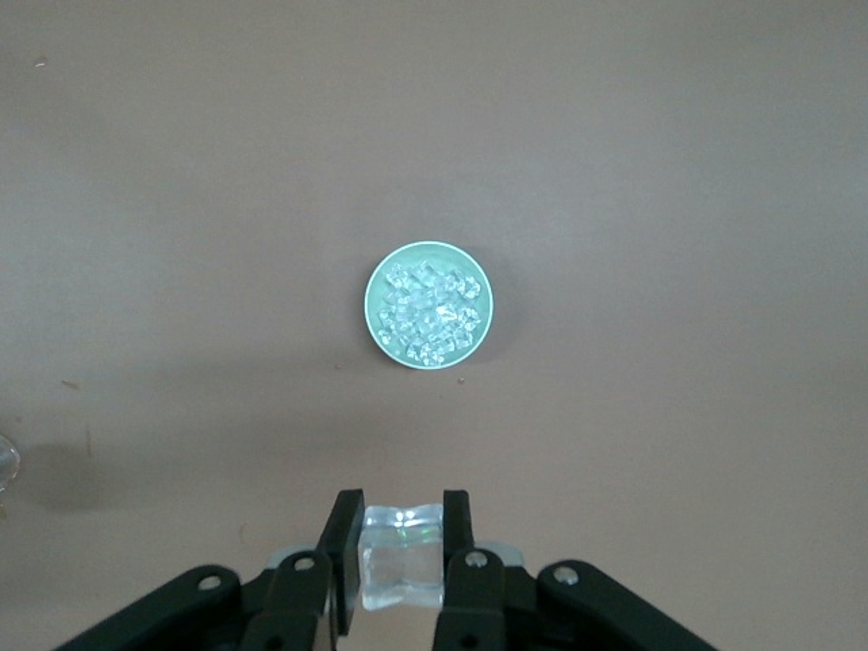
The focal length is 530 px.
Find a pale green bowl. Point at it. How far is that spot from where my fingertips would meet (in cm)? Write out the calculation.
Where the fingertips would meet: pixel (402, 518), depth: about 16.4 cm
Pale green bowl: pixel (444, 257), depth: about 56.7 cm
Ahead = object depth - fingertip depth = 56.7 - 16.4 = 40.3 cm
Right of the fingertips: about 1.8 cm
Down from the fingertips: about -13.6 cm
Total distance = sqrt(ahead^2 + right^2 + down^2) = sqrt(40.3^2 + 1.8^2 + (-13.6)^2) = 42.6 cm
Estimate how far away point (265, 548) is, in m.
0.622
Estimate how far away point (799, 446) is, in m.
0.627
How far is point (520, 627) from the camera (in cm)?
10.6
